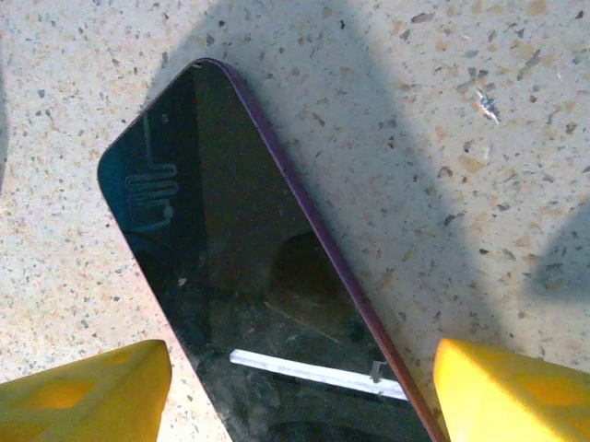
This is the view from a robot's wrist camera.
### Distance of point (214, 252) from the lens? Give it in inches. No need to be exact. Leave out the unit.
5

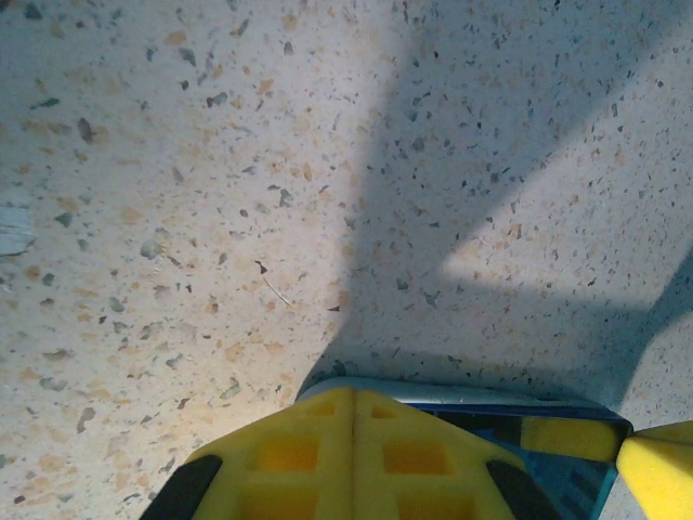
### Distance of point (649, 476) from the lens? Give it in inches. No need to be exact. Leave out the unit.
6

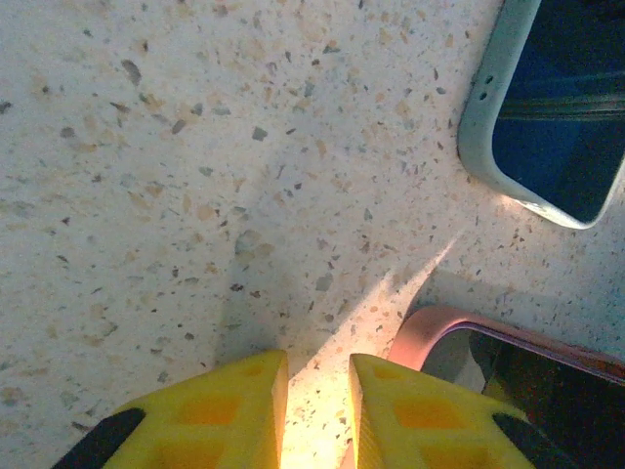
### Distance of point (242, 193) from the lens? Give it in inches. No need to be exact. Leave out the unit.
3

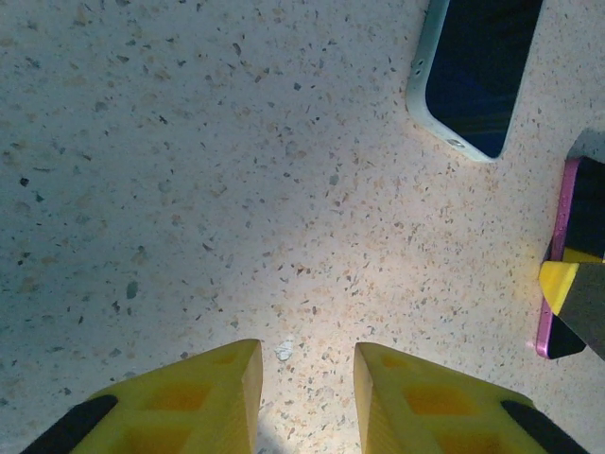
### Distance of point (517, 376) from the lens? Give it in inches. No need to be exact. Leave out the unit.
10

